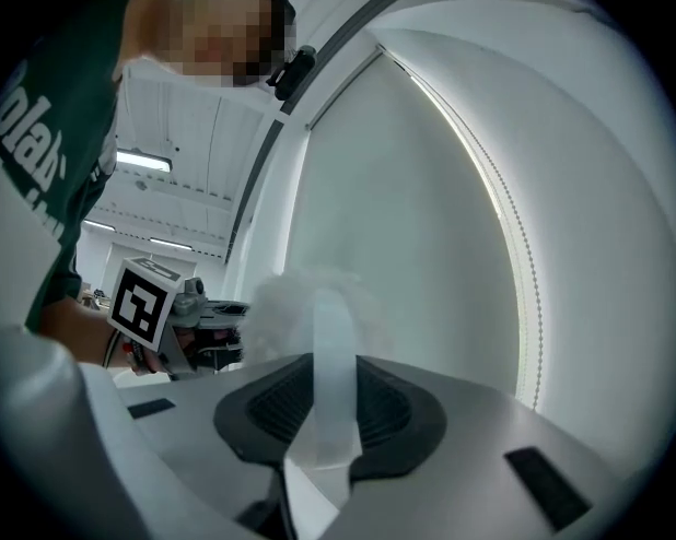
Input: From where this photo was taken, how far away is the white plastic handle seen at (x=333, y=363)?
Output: ~94 millimetres
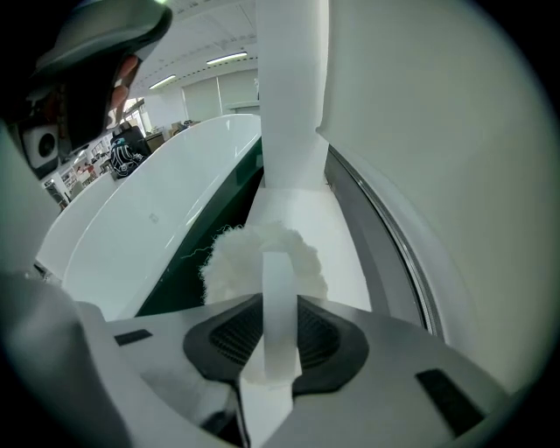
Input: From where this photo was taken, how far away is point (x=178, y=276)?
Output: ~181 millimetres
